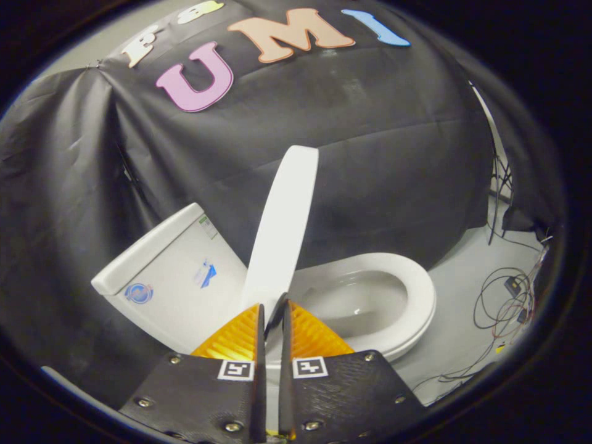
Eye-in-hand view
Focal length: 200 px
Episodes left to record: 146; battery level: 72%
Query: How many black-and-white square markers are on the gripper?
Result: There are two black-and-white square markers on the gripper.
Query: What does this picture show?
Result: A fisheye view from a gripper shows a white toilet with its lid raised in front of a black sheet decorated with colourful letters.
Query: Please determine whether the white rectangular cistern at (x=169, y=274) is closer to the camera than the surface at (x=357, y=147). (Y/N)
Result: Y
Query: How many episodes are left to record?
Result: There are 146 episodes left to record.
Query: I'd like to know the distance between the surface at (x=318, y=81) and the white rectangular cistern at (x=169, y=274). [inches] No need to be exact. Number only.
Result: 29
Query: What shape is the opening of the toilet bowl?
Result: Oval.
